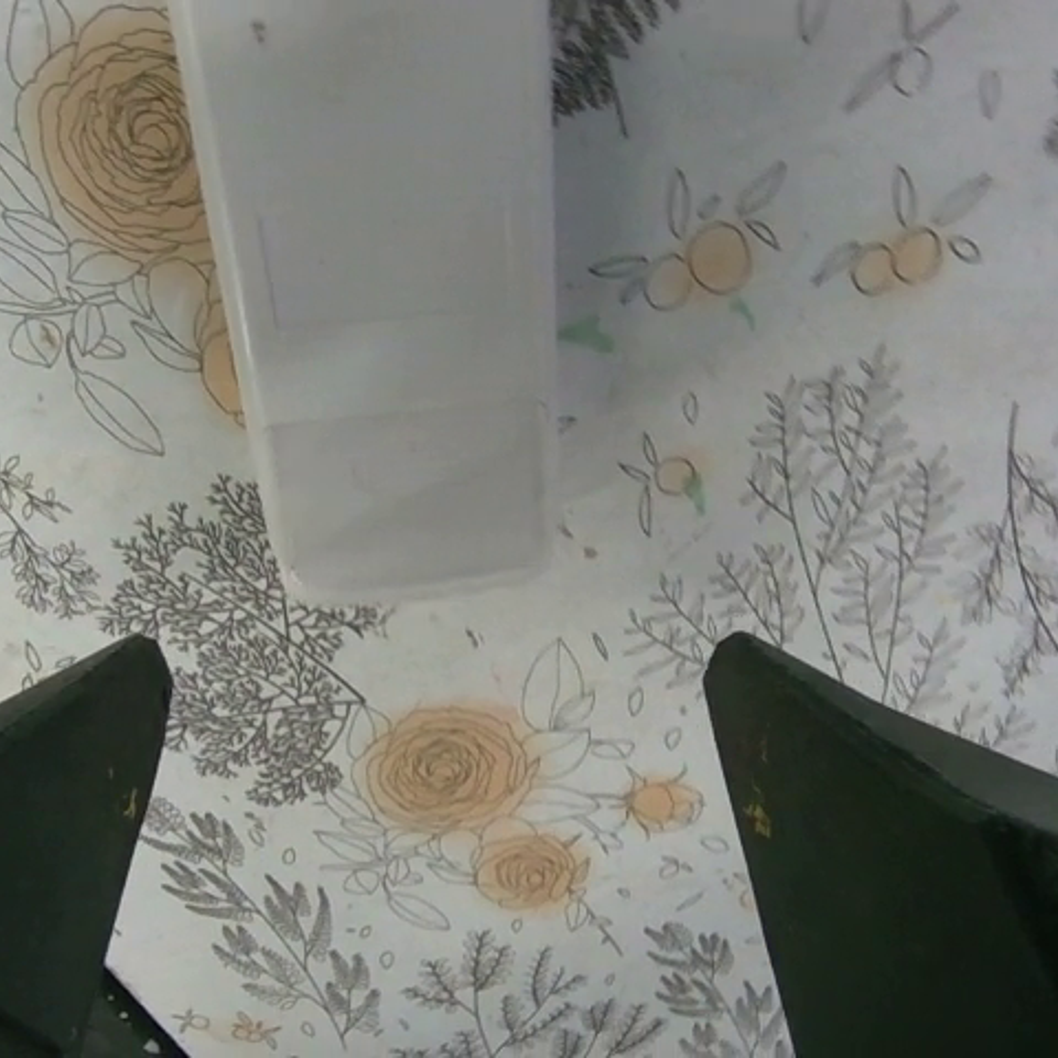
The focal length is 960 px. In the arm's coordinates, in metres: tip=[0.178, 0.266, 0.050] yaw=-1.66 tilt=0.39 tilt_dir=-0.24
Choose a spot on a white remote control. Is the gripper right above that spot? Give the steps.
White remote control: at (371, 100)
Going straight down, the gripper lands at: (427, 557)
Gap right in the image ≈ -0.008 m
Gap up in the image ≈ 0.078 m
Image right, in the arm's axes = (cos(yaw), sin(yaw)) = (cos(-1.66), sin(-1.66)) = (-0.089, -0.996)
Image up, in the arm's axes = (-sin(yaw), cos(yaw)) = (0.996, -0.089)
Move = gap right · image right + gap up · image up = -0.008 · (-0.089, -0.996) + 0.078 · (0.996, -0.089) = (0.078, 0.001) m
Goal = tip + move = (0.178, 0.266) + (0.078, 0.001) = (0.256, 0.267) m
Distance to move = √(0.078² + 0.001²) = 0.078 m
Lined up (within 0.02 m)? 0.078 ≥ 0.02, so no
